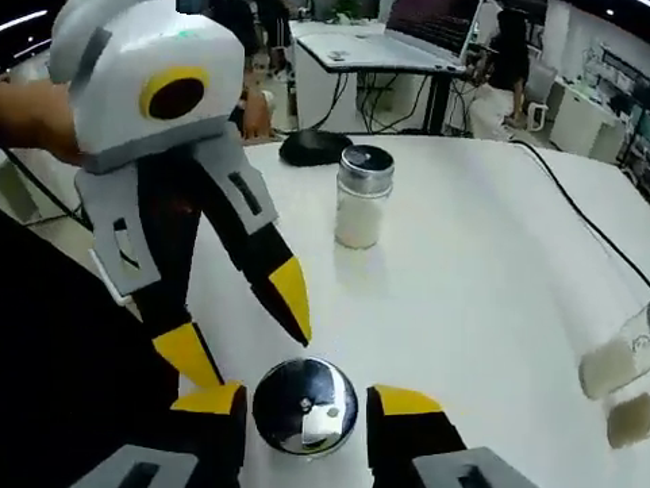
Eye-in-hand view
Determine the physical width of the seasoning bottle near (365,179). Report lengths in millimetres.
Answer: 39 millimetres
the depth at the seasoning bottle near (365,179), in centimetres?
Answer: 20.6 centimetres
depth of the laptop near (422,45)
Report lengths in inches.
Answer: 16.9 inches
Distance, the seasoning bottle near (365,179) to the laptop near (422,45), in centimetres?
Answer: 48.8 centimetres
